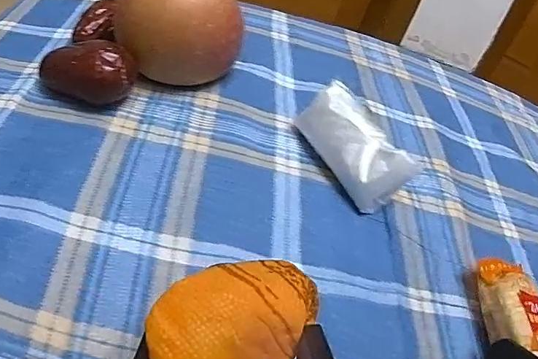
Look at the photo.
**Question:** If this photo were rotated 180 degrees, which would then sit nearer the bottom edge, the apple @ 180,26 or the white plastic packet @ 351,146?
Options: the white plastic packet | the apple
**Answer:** the apple

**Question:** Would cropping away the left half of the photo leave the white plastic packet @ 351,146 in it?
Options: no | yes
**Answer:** yes

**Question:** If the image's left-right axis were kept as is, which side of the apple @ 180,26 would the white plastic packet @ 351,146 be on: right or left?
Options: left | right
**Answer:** right

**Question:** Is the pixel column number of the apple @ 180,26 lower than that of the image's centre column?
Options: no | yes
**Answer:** yes

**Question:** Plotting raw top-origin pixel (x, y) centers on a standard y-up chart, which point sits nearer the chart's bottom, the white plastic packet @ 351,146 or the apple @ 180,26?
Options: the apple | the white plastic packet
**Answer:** the apple

